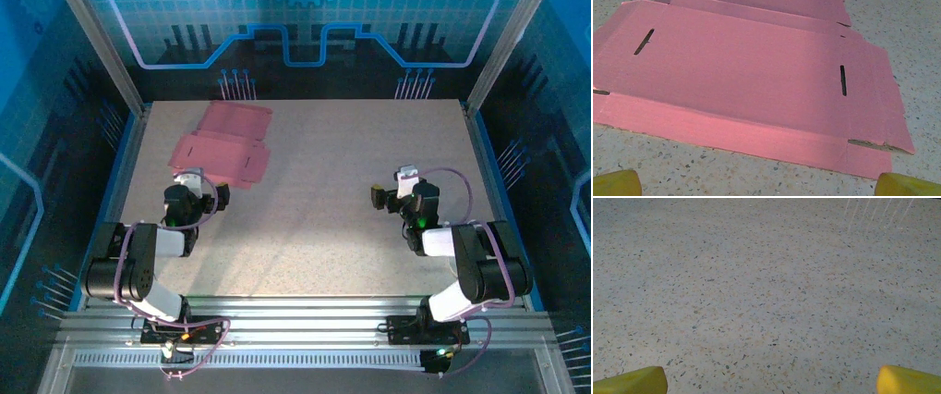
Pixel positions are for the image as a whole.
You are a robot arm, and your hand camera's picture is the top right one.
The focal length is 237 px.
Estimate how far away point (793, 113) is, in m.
0.20
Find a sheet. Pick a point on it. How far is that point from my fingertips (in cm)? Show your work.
Where the fingertips would meet: pixel (756, 185), depth ≈ 9.3 cm
Sheet: pixel (741, 74), depth ≈ 22.6 cm
Ahead = object depth − fingertip depth = 22.6 − 9.3 = 13.3 cm
Right of the fingertips ≈ -1.3 cm
Down from the fingertips ≈ -5.7 cm
Straight-line distance = √(ahead² + right² + down²) = √(13.3² + (-1.3)² + (-5.7)²) = 14.5 cm
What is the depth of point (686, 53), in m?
0.23
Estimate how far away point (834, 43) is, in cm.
26.8
